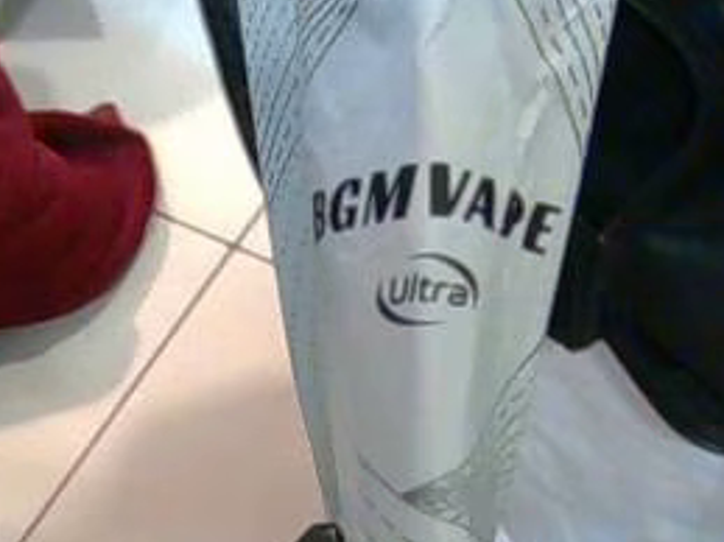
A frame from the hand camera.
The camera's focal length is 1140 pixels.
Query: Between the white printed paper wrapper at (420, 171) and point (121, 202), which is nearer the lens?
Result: The white printed paper wrapper at (420, 171)
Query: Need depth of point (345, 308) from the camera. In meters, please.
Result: About 0.067 meters
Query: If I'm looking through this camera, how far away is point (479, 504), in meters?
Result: About 0.066 meters
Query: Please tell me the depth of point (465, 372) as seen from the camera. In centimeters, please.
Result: About 6.5 centimeters
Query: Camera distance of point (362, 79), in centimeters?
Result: About 6.7 centimeters
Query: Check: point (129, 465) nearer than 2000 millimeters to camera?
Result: Yes
